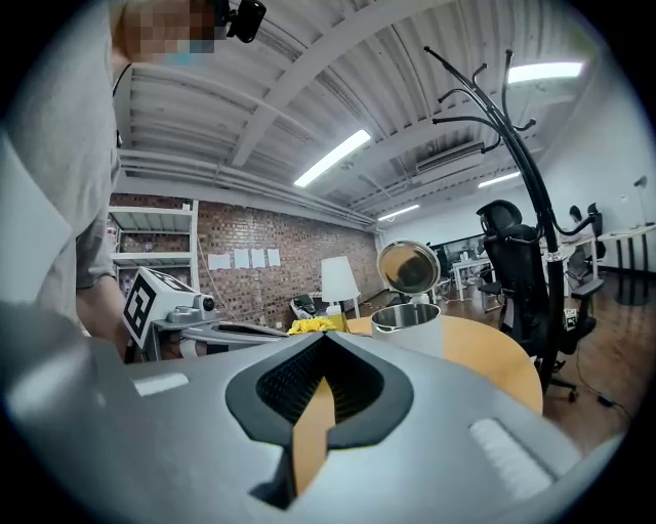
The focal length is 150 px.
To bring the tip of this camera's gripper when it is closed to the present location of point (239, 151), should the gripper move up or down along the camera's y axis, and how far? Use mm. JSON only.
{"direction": "up", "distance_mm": 1379}

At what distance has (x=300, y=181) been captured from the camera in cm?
207.0

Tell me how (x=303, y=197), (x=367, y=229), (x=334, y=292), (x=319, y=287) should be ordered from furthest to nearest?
1. (x=367, y=229)
2. (x=319, y=287)
3. (x=303, y=197)
4. (x=334, y=292)

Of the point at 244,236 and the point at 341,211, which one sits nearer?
the point at 244,236

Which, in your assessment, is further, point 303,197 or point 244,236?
point 303,197

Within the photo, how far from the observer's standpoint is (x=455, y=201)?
3.664 metres

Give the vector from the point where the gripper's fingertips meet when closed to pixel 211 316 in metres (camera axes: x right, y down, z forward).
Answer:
(-0.139, 0.023, 0.059)

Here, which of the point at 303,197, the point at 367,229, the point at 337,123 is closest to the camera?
the point at 337,123

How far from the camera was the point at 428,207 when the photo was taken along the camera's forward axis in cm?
428.3

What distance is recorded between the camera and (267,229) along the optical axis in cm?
263.0

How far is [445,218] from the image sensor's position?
3960 millimetres

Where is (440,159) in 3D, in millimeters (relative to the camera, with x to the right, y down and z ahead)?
(2129, -1832, 2247)

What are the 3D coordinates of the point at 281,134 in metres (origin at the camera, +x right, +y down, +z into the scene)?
(-0.616, -1.686, 1.779)

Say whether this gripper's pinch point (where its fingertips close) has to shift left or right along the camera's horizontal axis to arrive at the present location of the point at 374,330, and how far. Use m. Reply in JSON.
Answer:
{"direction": "right", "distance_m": 0.096}

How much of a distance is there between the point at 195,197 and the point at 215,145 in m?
0.787

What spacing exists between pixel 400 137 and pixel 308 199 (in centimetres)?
194.9

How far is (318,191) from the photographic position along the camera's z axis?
306.1cm

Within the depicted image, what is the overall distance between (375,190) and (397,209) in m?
1.524

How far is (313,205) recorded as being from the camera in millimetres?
3152

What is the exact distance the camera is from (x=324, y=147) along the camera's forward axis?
86.02 inches

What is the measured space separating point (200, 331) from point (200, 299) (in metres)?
0.054

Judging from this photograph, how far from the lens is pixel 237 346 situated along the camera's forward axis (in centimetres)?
12.3

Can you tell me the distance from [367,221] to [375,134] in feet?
10.055

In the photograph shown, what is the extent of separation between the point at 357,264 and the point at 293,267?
7.510ft

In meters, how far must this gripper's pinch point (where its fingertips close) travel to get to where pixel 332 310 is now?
0.699

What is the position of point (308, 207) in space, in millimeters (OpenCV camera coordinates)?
(-412, -1128, 3426)
